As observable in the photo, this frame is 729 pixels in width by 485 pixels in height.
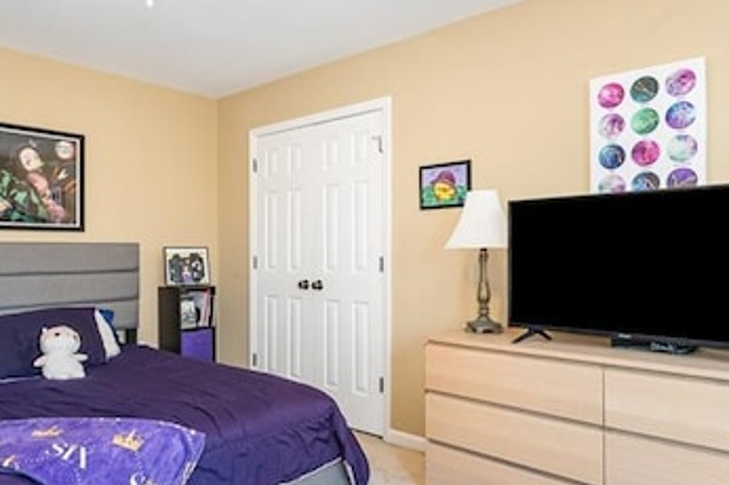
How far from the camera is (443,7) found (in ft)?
10.6

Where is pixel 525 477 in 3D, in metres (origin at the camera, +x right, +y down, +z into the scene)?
(0.69, 1.02, 2.54)

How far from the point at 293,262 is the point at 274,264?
8.6 inches

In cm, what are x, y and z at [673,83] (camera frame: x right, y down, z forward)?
(135, -70, 269)

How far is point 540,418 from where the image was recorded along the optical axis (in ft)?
8.19

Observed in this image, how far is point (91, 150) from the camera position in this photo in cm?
405

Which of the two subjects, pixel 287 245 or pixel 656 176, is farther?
pixel 287 245

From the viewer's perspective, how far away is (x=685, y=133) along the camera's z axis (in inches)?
104

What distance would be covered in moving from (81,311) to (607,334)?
2803 mm

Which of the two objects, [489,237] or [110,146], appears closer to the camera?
[489,237]

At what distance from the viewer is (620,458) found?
2275 mm

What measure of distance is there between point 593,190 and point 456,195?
787 mm

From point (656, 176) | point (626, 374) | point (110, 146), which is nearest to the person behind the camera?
point (626, 374)

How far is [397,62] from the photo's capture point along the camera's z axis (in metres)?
3.73

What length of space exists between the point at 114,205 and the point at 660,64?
138 inches

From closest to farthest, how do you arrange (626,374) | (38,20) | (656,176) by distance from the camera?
(626,374), (656,176), (38,20)

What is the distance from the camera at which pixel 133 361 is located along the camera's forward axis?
3278mm

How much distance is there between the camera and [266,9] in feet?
10.5

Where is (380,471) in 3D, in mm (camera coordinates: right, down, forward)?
(80, 1274, 3228)

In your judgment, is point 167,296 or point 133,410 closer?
point 133,410

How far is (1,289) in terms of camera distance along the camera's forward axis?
347 cm

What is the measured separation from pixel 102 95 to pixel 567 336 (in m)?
3.47

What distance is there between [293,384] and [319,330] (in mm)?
1367
